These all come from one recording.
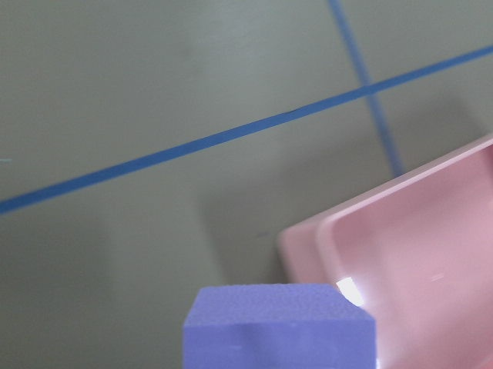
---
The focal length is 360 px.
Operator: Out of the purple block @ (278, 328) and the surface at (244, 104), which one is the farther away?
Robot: the surface at (244, 104)
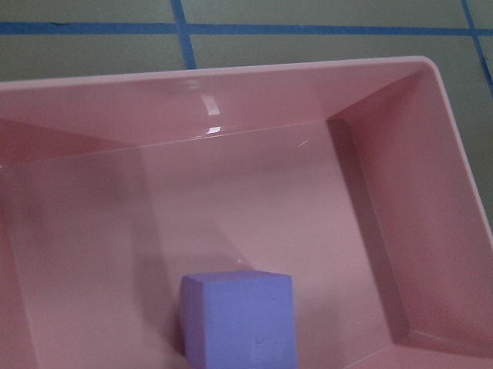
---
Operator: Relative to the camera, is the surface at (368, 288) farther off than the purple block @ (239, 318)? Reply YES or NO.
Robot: YES
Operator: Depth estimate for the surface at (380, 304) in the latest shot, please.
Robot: 13.2 inches
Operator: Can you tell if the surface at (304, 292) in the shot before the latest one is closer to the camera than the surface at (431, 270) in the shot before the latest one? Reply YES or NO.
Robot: YES
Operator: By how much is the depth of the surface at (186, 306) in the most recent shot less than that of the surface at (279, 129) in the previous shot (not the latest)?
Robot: 4.9 inches
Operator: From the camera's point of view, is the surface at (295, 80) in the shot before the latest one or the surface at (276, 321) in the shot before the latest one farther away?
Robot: the surface at (295, 80) in the shot before the latest one
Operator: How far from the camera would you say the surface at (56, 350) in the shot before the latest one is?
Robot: 11.3 inches
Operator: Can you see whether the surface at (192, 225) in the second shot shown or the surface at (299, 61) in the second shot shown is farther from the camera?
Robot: the surface at (299, 61) in the second shot shown
